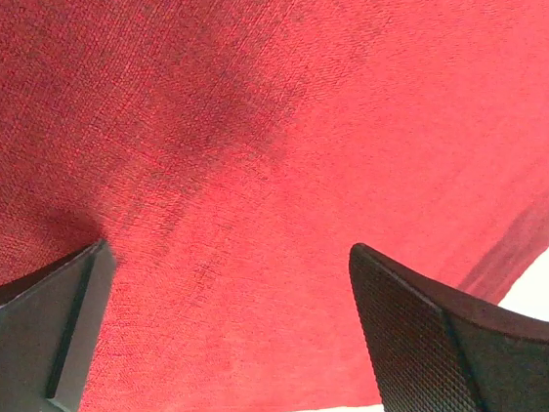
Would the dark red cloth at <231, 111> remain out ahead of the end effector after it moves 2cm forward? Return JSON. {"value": true}
